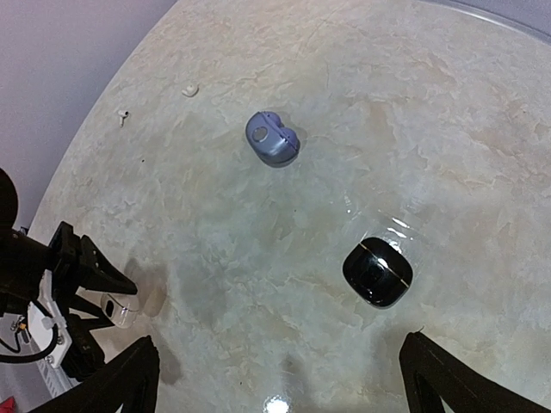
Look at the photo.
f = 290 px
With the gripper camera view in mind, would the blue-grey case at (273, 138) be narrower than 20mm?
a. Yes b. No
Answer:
b. No
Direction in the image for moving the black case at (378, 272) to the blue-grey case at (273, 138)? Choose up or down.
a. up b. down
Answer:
a. up
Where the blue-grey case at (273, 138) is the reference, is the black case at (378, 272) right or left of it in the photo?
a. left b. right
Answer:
b. right
